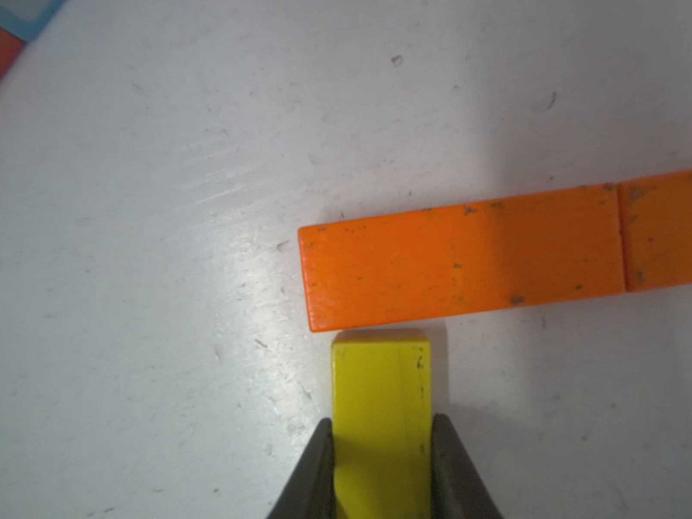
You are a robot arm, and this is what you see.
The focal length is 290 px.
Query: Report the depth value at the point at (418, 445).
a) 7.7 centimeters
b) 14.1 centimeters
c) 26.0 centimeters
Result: a)
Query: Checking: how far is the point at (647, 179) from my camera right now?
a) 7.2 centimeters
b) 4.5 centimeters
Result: a)
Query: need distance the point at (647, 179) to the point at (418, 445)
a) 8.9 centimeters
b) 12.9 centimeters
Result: a)
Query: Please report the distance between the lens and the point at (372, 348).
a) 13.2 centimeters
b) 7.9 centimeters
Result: b)
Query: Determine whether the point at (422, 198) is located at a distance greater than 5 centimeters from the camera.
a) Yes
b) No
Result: a)
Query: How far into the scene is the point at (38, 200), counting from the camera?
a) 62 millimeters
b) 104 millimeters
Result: b)
